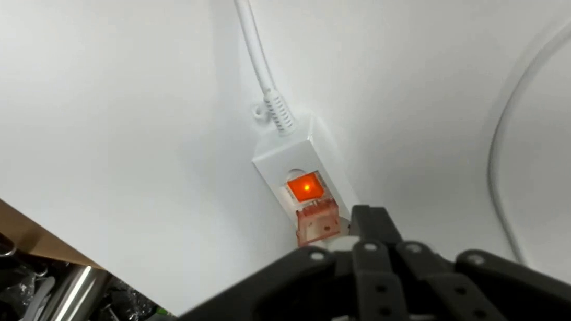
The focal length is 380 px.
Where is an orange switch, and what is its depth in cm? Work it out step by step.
Pixel: (305, 186)
Opposite edges: (293, 193), (320, 183)
Apparent size = √((320 − 293)² + (193 − 183)²) = 29 px
Physical size ≈ 2.1 cm
Depth = focal length × physical size / apparent size = 380 × 2.1 / 29 = 27.5 cm
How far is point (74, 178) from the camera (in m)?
0.329
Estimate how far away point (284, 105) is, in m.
0.271
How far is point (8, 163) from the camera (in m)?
0.323
